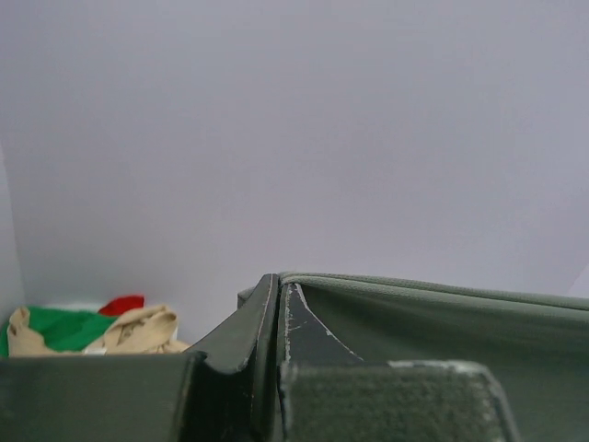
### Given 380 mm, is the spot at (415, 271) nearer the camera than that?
no

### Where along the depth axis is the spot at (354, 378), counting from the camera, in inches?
about 1.3 in

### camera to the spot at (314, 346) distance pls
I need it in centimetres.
about 7.9 cm

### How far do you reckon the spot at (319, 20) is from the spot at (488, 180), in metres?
about 0.437 m

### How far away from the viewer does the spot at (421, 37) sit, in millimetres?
about 544 mm

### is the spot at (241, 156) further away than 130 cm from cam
no

